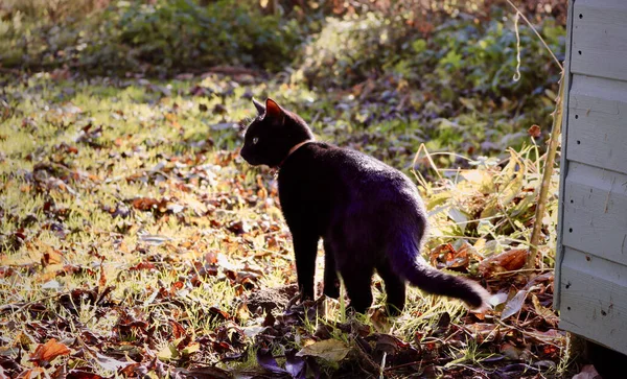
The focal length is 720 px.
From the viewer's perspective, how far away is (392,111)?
6922 millimetres

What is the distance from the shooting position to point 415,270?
2664 mm

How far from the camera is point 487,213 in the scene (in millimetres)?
3852

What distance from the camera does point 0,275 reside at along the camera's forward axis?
3619 mm

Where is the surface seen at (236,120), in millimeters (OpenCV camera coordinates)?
(-705, -633, 6648)

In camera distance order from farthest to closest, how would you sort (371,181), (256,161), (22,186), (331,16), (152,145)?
(331,16), (152,145), (22,186), (256,161), (371,181)

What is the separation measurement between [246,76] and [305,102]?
1.26 meters

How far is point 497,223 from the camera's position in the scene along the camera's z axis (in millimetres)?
3748

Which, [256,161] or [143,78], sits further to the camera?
[143,78]

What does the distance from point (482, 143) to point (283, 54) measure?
12.4 feet

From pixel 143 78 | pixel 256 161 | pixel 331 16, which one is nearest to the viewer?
pixel 256 161

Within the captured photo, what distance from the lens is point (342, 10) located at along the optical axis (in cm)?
937

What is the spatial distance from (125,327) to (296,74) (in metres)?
5.32

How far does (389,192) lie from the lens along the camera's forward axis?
2.95m

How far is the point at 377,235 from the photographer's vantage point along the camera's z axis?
2.89m

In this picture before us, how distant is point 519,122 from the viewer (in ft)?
20.2

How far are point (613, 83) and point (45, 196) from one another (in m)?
3.64

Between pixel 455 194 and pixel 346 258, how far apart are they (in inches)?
48.4

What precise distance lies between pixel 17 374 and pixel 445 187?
2563 mm

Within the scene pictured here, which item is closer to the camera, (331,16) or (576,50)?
(576,50)

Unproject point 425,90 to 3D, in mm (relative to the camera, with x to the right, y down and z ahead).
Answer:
(1099, -971, 7090)

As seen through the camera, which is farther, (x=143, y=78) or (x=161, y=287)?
(x=143, y=78)

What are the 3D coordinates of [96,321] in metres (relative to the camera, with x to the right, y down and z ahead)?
(-0.96, 0.58, 3.21)
